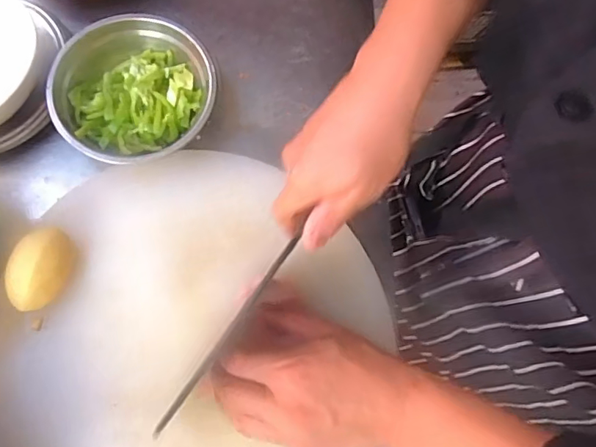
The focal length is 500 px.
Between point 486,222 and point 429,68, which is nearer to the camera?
point 429,68

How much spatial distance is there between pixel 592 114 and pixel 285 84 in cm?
33.5

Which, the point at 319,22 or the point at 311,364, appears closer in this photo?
the point at 311,364

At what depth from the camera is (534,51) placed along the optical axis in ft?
1.04

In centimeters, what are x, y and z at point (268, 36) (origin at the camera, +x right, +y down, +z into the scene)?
(-3.6, -22.2, 57.6)

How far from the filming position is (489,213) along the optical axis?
17.91 inches

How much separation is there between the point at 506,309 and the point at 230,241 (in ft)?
0.83

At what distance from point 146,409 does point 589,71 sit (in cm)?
40.3

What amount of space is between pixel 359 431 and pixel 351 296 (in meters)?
0.12

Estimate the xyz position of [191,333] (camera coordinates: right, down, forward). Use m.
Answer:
(-0.099, 0.098, 0.461)

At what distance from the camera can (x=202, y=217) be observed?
0.51 meters

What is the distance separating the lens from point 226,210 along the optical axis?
514mm

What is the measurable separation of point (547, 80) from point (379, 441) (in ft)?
0.90

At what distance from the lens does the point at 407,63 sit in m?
0.37

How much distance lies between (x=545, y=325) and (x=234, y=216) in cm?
27.9

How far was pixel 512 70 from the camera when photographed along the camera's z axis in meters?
0.39

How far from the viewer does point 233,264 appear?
1.606ft

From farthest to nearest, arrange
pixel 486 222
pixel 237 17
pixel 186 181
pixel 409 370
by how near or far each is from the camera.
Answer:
pixel 237 17
pixel 186 181
pixel 486 222
pixel 409 370

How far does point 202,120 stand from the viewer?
492 mm

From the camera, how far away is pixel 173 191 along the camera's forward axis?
0.51 meters

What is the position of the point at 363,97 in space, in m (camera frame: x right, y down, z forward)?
(0.047, -0.095, 0.380)

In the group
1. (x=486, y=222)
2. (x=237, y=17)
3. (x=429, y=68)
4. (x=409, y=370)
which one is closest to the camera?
(x=429, y=68)

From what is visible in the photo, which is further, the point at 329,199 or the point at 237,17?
the point at 237,17
